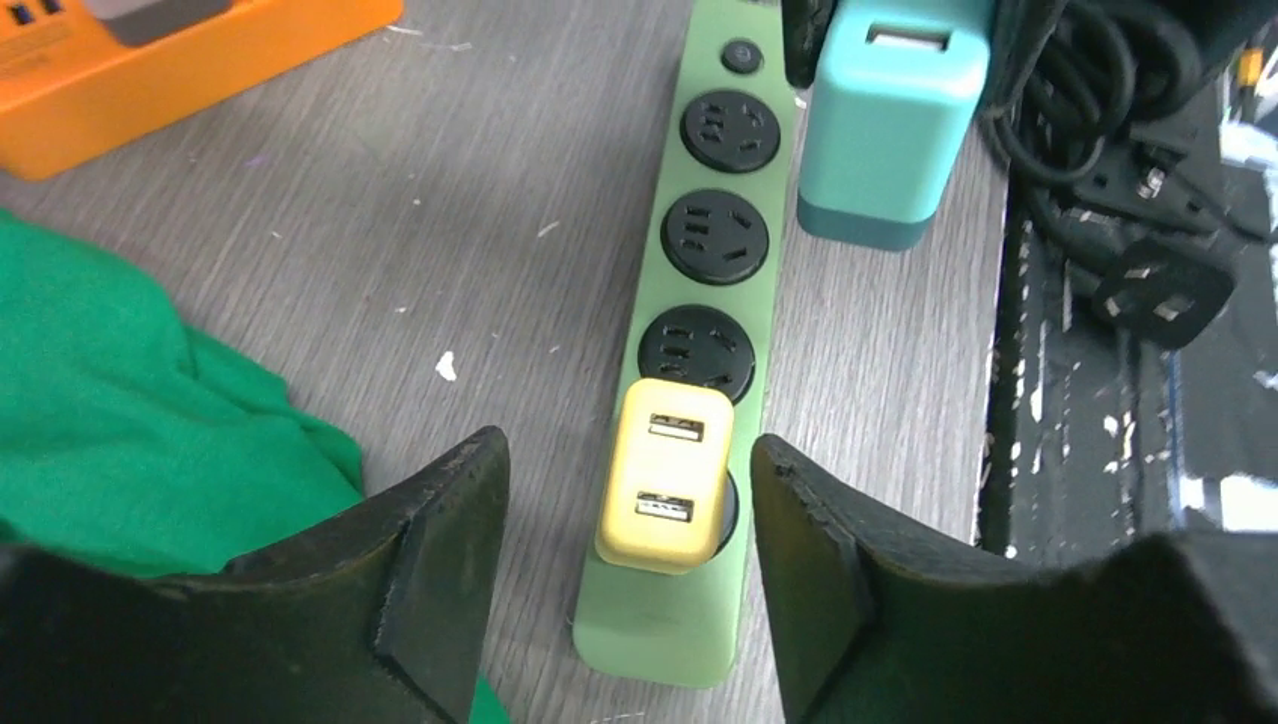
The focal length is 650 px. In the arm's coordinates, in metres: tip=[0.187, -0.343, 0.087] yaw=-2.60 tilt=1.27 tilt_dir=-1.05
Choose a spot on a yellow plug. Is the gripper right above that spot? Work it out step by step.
Yellow plug: pixel (668, 475)
Where the gripper would land: (627, 444)
Error right in the image ≈ 0.009 m
Error up in the image ≈ -0.009 m
Image right, in the arm's axes = (cos(yaw), sin(yaw)) = (cos(-2.60), sin(-2.60)) = (-0.857, -0.516)
Image up, in the arm's axes = (-sin(yaw), cos(yaw)) = (0.516, -0.857)
Move = error right × image right + error up × image up = 0.009 × (-0.857, -0.516) + (-0.009) × (0.516, -0.857) = (-0.012, 0.003) m
Target = tip + move = (0.187, -0.343) + (-0.012, 0.003) = (0.175, -0.340) m
Distance to move = √((-0.012)² + 0.003²) = 0.012 m
Lined up (within 0.02 m)? 0.012 < 0.02, so yes
